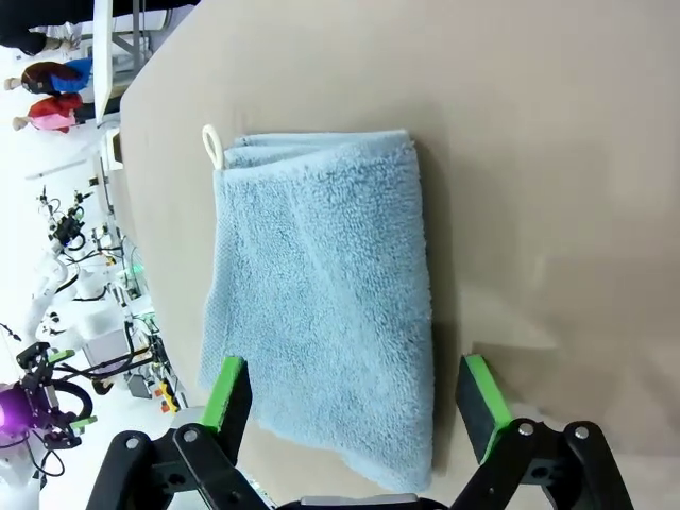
**How far off is point <337, 167> from whoever took this picture?
1. 0.29 metres
2. 0.06 metres
3. 0.13 metres
4. 0.03 metres**
3.

**How far away from the viewer does point <46, 147> sit?
1. 3.65 metres
2. 7.69 metres
3. 34.12 metres
4. 16.20 metres**
1.

**If I'm looking through this camera, how far away is point <290, 376>?
1. 0.14 metres
2. 0.21 metres**
2.

**How far from the camera would you say point <132, 274> is?
1. 2.16 metres
2. 1.26 metres**
1.

**Point <54, 193> and point <290, 376>: distance?
1. 7.23 metres
2. 5.16 metres
3. 3.68 metres**
2.

**what's the real distance point <132, 274> to point <244, 120>
1. 4.50 metres
2. 2.29 metres**
2.

